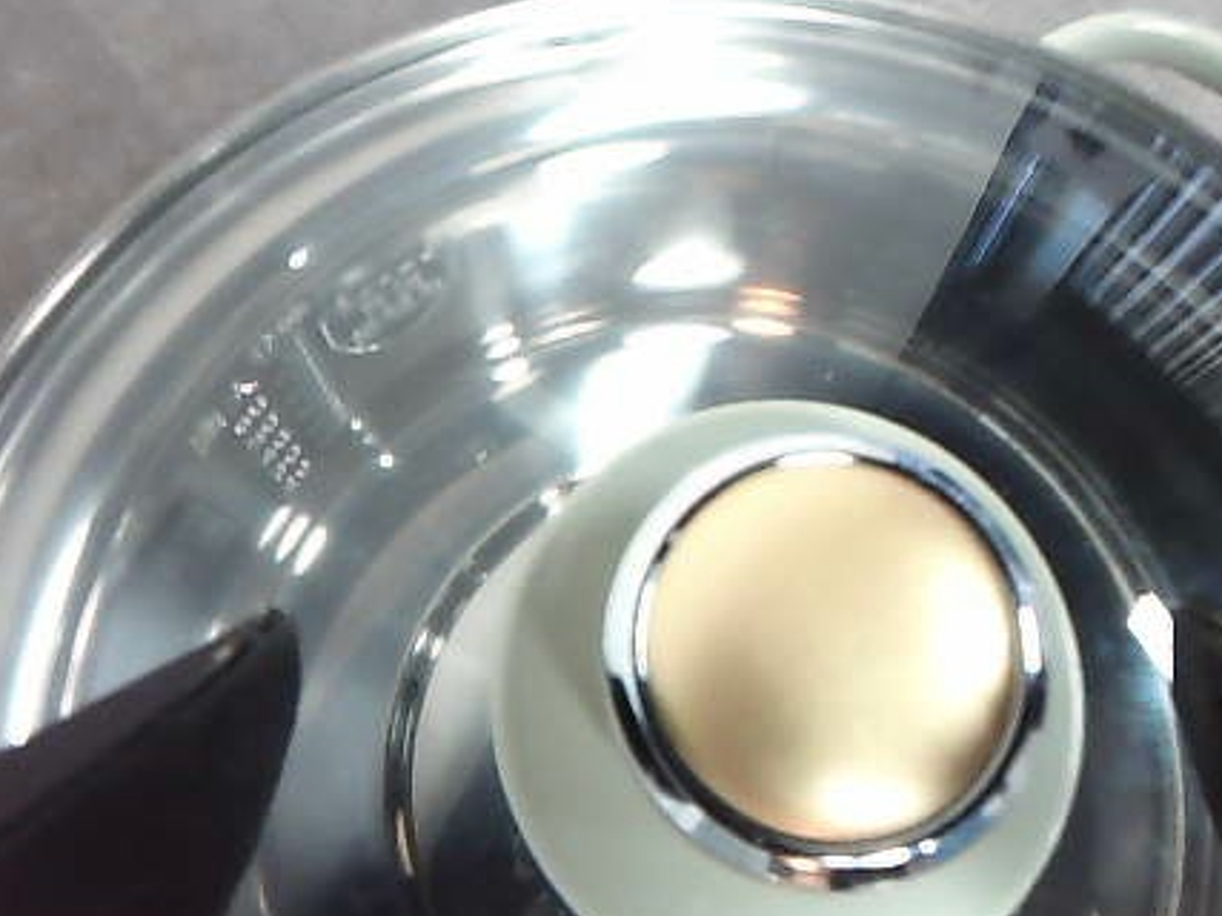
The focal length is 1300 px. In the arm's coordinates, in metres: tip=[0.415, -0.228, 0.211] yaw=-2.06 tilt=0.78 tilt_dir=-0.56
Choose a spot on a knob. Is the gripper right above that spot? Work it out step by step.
Knob: at (822, 694)
Going straight down, the gripper lands at: (736, 644)
Error right in the image ~ 0.010 m
Error up in the image ~ -0.005 m
Image right, in the arm's axes = (cos(yaw), sin(yaw)) = (cos(-2.06), sin(-2.06)) = (-0.470, -0.883)
Image up, in the arm's axes = (-sin(yaw), cos(yaw)) = (0.883, -0.470)
Move = error right * image right + error up * image up = 0.010 * (-0.470, -0.883) + (-0.005) * (0.883, -0.470) = (-0.009, -0.006) m
Goal = tip + move = (0.415, -0.228) + (-0.009, -0.006) = (0.406, -0.234) m
Distance to move = sqrt((-0.009)**2 + (-0.006)**2) = 0.011 m
Lined up (within 0.02 m)? 0.011 < 0.02, so yes
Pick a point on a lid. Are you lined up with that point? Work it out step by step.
Lid: at (430, 324)
Going straight down, the gripper lands at: (736, 644)
Error right in the image ~ -0.048 m
Error up in the image ~ 0.074 m
Image right, in the arm's axes = (cos(yaw), sin(yaw)) = (cos(-2.06), sin(-2.06)) = (-0.470, -0.883)
Image up, in the arm's axes = (-sin(yaw), cos(yaw)) = (0.883, -0.470)
Move = error right * image right + error up * image up = -0.048 * (-0.470, -0.883) + 0.074 * (0.883, -0.470) = (0.088, 0.008) m
Goal = tip + move = (0.415, -0.228) + (0.088, 0.008) = (0.503, -0.220) m
Distance to move = sqrt(0.088**2 + 0.008**2) = 0.088 m
Lined up (within 0.02 m)? 0.088 >= 0.02, so no
